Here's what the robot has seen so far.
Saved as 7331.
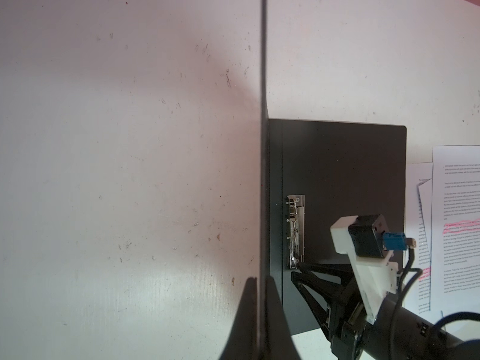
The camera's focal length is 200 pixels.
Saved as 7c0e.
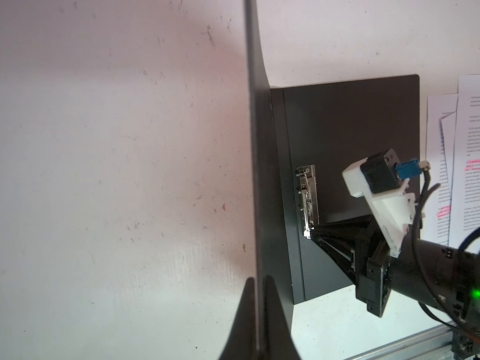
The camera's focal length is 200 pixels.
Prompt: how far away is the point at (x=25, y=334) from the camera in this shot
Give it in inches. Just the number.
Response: 10.0

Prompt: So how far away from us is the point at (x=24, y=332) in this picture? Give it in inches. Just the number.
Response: 10.0

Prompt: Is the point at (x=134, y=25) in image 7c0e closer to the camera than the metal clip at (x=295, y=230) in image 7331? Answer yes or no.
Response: yes

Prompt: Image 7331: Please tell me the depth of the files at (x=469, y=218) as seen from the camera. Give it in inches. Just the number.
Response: 14.9

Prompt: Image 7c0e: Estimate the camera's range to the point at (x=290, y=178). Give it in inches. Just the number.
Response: 11.1

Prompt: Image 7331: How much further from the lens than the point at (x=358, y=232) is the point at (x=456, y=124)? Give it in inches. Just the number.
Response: 6.9

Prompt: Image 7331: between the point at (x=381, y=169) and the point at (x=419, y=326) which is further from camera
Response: point at (x=381, y=169)

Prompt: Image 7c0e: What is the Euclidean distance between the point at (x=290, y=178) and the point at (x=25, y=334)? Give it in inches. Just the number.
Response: 14.4

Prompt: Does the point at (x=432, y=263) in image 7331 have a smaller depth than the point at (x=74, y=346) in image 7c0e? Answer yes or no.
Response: no

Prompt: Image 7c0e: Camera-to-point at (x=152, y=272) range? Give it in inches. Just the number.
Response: 10.6

